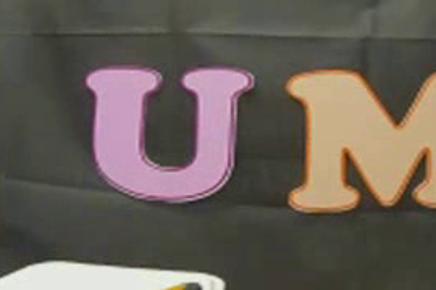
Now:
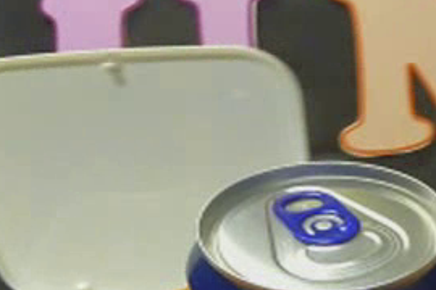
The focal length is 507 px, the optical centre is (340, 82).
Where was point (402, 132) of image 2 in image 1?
[335, 197]
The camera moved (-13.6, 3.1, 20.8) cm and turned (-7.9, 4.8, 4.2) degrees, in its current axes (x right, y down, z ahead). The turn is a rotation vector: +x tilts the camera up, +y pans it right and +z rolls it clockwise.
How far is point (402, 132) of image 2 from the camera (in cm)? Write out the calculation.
Match in image 1: (335, 197)
Lens distortion: too large to triangulate
Depth by eye ≈ 60.6 cm
